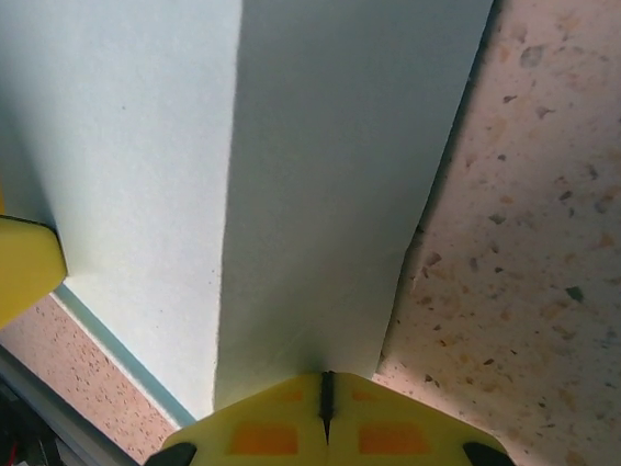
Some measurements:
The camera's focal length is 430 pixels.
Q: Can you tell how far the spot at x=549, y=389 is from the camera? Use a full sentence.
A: Judging by eye, the spot at x=549, y=389 is 3.1 inches from the camera.
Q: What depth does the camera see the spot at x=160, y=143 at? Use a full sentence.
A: The picture puts the spot at x=160, y=143 at a depth of 2.7 inches.
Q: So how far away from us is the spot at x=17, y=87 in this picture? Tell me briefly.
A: The spot at x=17, y=87 is at a depth of 4.0 inches.
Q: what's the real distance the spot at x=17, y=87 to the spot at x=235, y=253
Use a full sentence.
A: The Euclidean distance from the spot at x=17, y=87 to the spot at x=235, y=253 measures 3.0 inches.
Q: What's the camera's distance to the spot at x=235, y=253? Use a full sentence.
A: The camera is separated from the spot at x=235, y=253 by 2.6 inches.
